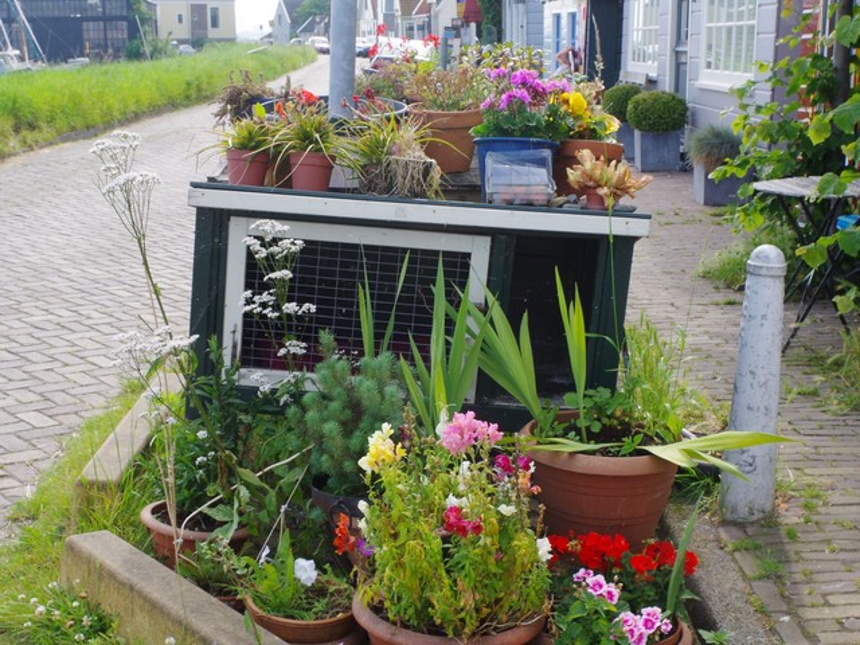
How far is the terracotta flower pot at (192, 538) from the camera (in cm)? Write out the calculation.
Edge pixels: (138, 515), (240, 549)
True size ≈ 34.8 cm
Size in pixels = √((240 − 138)² + (549 − 515)²) = 108 px
Focal length ≈ 1150 px
Depth = focal length × true size ÷ size in pixels = 1150 × 34.8 ÷ 108 = 370.6 cm
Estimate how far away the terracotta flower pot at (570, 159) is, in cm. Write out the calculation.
Edge pixels: (553, 157), (623, 157)
True size ≈ 29.2 cm
Size in pixels = 623 − 553 = 70 px
Depth = focal length × true size ÷ size in pixels = 1150 × 29.2 ÷ 70 = 479.7 cm
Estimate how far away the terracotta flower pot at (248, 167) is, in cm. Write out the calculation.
Edge pixels: (226, 167), (267, 167)
True size ≈ 15.6 cm
Size in pixels = 267 − 226 = 41 px
Depth = focal length × true size ÷ size in pixels = 1150 × 15.6 ÷ 41 = 437.6 cm
